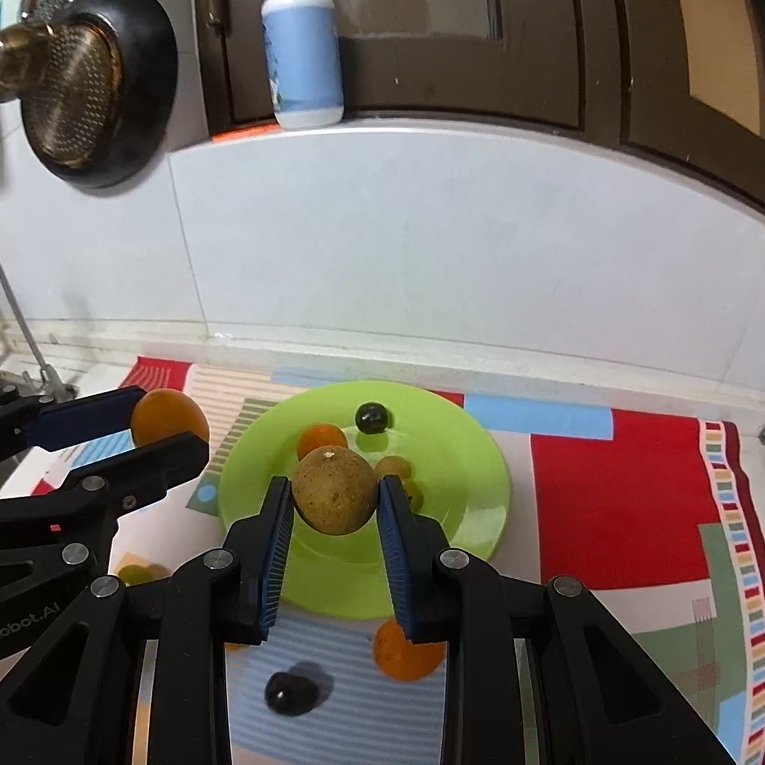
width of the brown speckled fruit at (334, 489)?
The brown speckled fruit at (334, 489) is approximately 2.6 cm in width.

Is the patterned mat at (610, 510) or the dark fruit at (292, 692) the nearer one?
Of the patterned mat at (610, 510) and the dark fruit at (292, 692), the camera is closer to the dark fruit.

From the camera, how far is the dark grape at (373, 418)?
The z-distance from the camera to the dark grape at (373, 418) is 32.0 cm.

